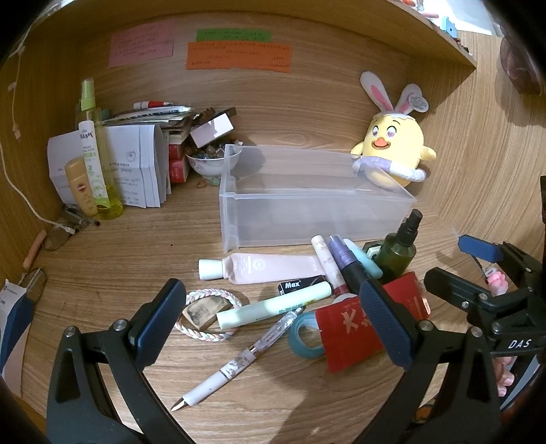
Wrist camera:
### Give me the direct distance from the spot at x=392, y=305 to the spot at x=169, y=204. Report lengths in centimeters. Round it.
Just about 33 cm.

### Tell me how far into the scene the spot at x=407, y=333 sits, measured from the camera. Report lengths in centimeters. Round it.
6 cm, roughly.

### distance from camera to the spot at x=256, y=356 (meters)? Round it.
The depth is 0.14 m.

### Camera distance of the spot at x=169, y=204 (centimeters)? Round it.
Close to 31 cm.

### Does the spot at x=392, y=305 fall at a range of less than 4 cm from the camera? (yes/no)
No.

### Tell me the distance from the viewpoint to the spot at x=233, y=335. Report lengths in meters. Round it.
It's 0.16 m away.

